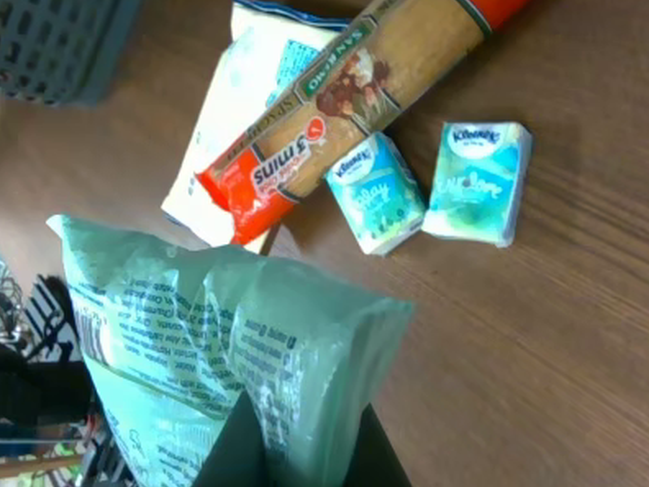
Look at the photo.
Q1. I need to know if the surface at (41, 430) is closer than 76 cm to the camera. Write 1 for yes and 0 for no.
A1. 1

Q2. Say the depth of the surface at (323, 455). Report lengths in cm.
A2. 7.7 cm

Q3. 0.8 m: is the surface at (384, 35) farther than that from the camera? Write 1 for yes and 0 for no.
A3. 0

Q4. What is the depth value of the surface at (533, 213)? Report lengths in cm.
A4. 33.7 cm

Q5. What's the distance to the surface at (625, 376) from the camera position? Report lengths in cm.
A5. 29.6 cm

